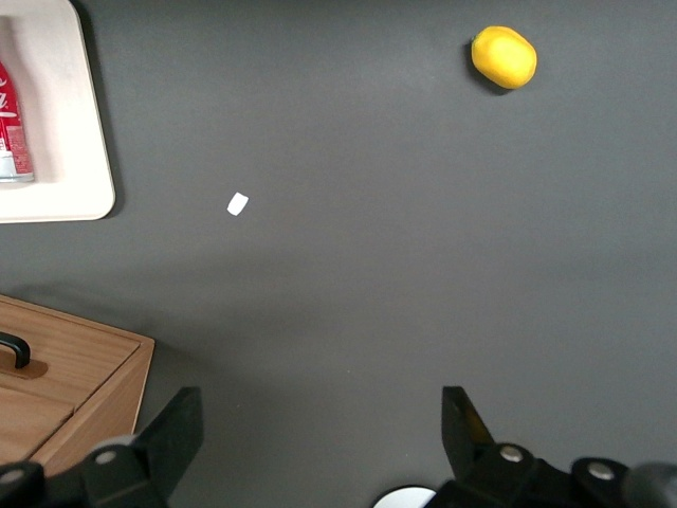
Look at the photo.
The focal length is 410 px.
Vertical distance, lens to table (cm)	53.6
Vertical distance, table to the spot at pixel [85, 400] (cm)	14.2
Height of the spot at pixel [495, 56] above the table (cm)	4.1
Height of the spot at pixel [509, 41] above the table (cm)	4.1
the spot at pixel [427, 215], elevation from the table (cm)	0.0
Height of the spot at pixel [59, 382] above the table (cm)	12.7
